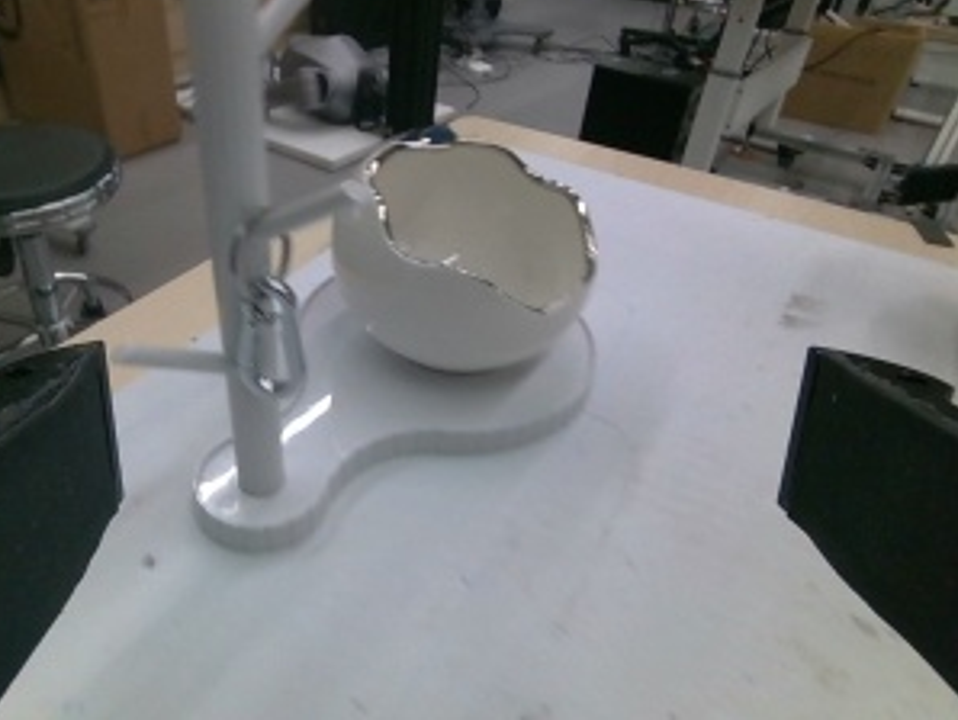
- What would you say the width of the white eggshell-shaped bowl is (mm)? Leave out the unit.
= 132
